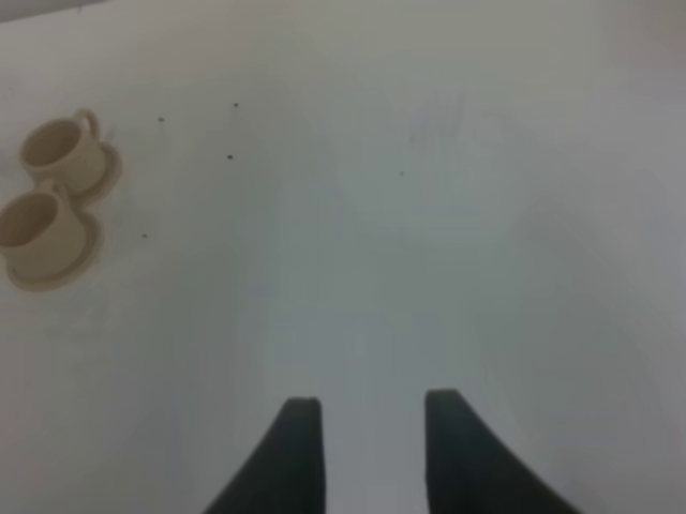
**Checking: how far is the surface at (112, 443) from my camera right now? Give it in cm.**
31.1

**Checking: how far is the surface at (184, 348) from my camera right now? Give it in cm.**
33.3

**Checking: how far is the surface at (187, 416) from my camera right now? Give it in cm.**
31.1

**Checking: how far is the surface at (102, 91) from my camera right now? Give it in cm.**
48.1

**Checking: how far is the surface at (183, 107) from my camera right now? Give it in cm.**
45.1

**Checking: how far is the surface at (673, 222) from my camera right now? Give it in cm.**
32.0

